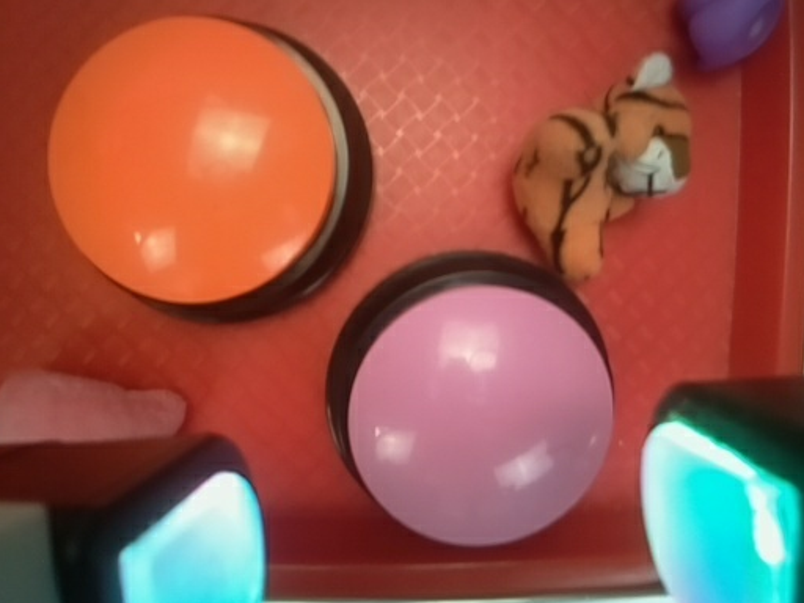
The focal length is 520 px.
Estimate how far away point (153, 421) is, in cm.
14.2
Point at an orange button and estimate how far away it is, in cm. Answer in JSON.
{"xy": [192, 162], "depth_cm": 12.1}
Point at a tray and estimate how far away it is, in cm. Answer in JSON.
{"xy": [457, 46], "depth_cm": 15.8}
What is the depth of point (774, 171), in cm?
15.9
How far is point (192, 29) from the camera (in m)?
0.12
